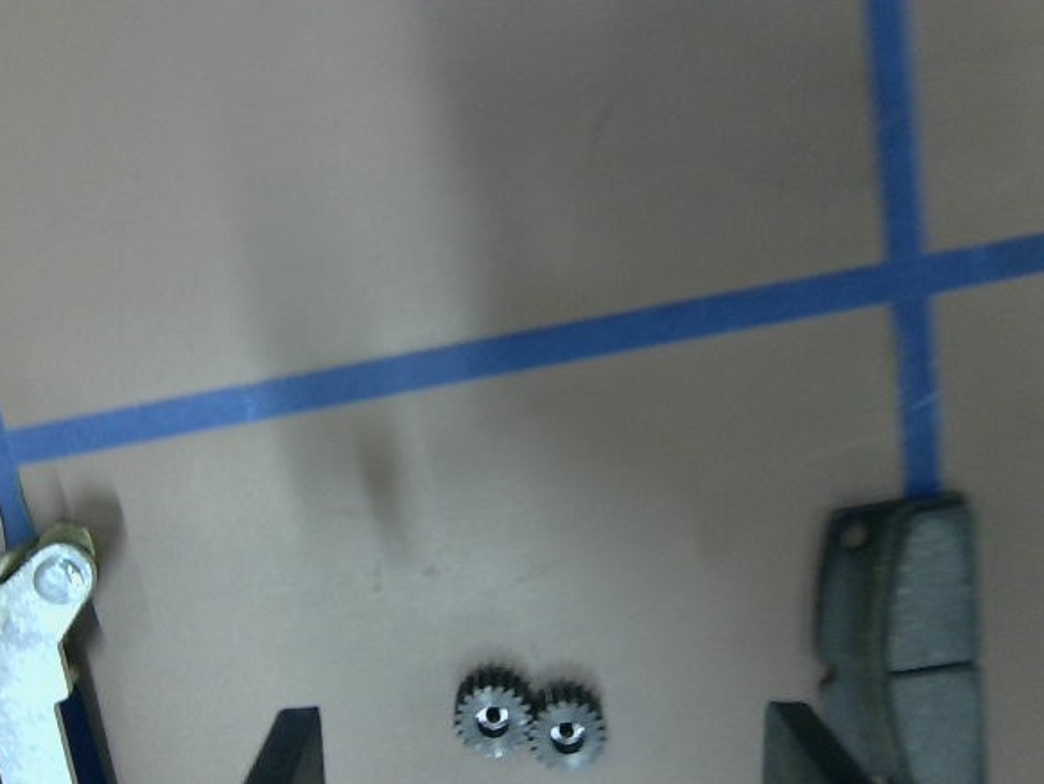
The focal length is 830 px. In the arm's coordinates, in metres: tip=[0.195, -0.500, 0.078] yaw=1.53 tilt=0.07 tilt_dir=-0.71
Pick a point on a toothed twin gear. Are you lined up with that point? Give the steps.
Toothed twin gear: pixel (521, 720)
Spot straight below the gripper: (532, 610)
Error right in the image ≈ -0.004 m
Error up in the image ≈ -0.029 m
Image right, in the arm's axes = (cos(yaw), sin(yaw)) = (cos(1.53), sin(1.53)) = (0.041, 0.999)
Image up, in the arm's axes = (-sin(yaw), cos(yaw)) = (-0.999, 0.041)
Move = error right * image right + error up * image up = -0.004 * (0.041, 0.999) + (-0.029) * (-0.999, 0.041) = (0.029, -0.005) m
New position = tip + move = (0.195, -0.500) + (0.029, -0.005) = (0.224, -0.505) m
Distance to move = sqrt(0.029^2 + (-0.005)^2) = 0.029 m
Lined up (within 0.02 m)? 0.029 >= 0.02, so no
